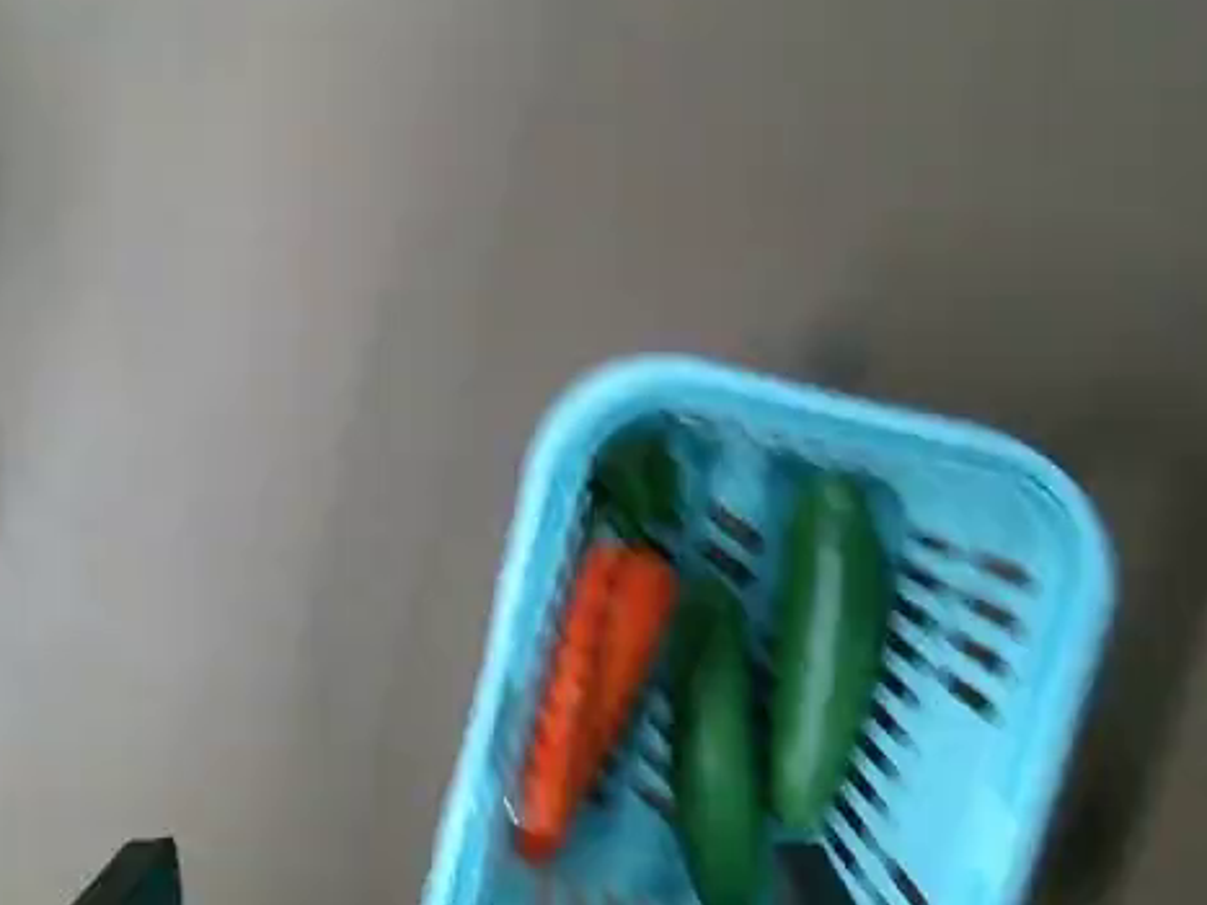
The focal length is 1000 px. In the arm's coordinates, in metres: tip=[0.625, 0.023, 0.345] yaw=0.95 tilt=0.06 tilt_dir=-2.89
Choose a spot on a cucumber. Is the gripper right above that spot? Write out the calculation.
Cucumber: at (836, 593)
Spot straight below the gripper: (539, 614)
Error right in the picture ≈ 0.128 m
Error up in the picture ≈ -0.013 m, after correcting for the viewing angle (in raw pixels, the point is above the landing spot)
Picture right, in the arm's axes = (cos(yaw), sin(yaw)) = (cos(0.95), sin(0.95)) = (0.582, 0.813)
Picture up, in the arm's axes = (-sin(yaw), cos(yaw)) = (-0.813, 0.582)
Move = error right * picture right + error up * picture up = 0.128 * (0.582, 0.813) + (-0.013) * (-0.813, 0.582) = (0.085, 0.096) m
New position = tip + move = (0.625, 0.023) + (0.085, 0.096) = (0.710, 0.119) m
Length of the move = sqrt(0.085^2 + 0.096^2) = 0.128 m
Lined up (within 0.02 m)? 0.128 >= 0.02, so no
